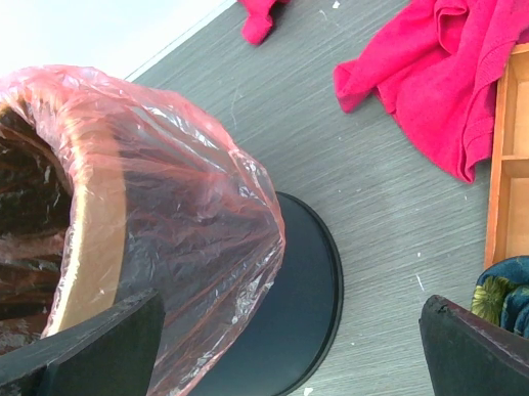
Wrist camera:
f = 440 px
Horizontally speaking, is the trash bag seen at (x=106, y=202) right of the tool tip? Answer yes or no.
no
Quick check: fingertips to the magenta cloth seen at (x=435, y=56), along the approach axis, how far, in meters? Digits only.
0.312
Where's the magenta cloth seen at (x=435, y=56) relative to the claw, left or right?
right
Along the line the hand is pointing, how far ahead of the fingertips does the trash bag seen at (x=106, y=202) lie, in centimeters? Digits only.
8.2
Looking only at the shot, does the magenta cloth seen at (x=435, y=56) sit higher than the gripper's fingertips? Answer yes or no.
yes
